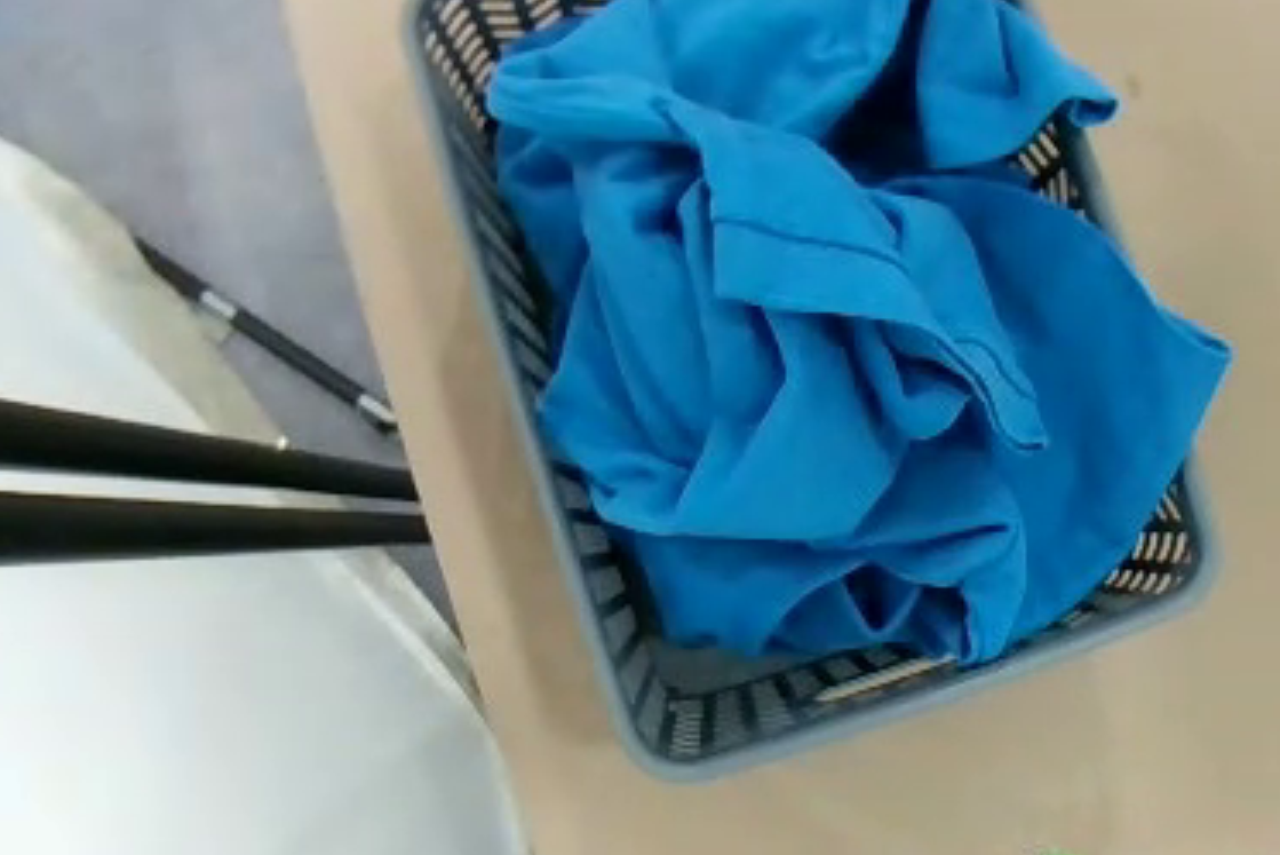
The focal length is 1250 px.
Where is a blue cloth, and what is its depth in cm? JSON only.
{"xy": [869, 393], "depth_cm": 38.1}
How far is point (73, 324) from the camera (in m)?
1.253
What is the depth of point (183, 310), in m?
1.399
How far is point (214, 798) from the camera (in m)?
0.774
